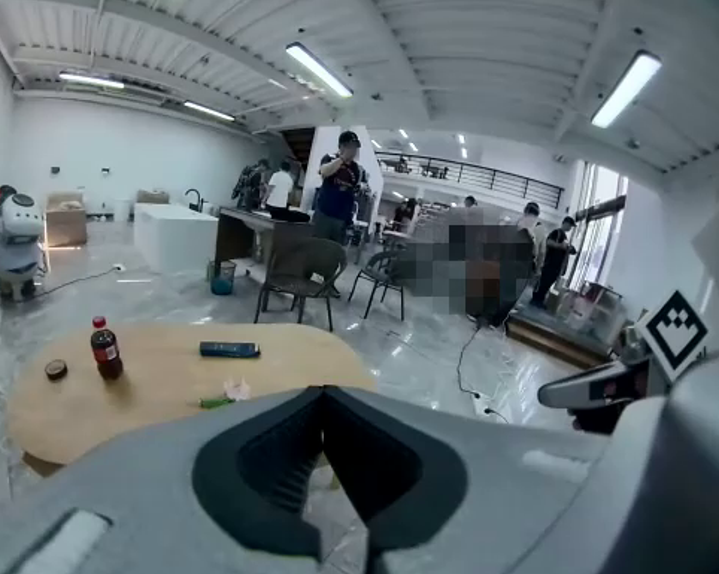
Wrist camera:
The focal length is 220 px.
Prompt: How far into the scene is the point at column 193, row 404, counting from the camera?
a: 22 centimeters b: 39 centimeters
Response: b: 39 centimeters

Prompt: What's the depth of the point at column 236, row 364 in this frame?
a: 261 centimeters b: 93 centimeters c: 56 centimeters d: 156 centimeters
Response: c: 56 centimeters

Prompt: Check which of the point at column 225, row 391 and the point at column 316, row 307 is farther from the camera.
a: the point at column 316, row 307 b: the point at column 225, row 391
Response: a: the point at column 316, row 307

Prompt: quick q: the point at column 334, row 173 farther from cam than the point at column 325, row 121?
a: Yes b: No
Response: b: No

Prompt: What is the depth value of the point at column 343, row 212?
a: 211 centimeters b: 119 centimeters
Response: a: 211 centimeters

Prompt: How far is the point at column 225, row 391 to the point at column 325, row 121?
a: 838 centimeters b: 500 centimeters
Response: b: 500 centimeters

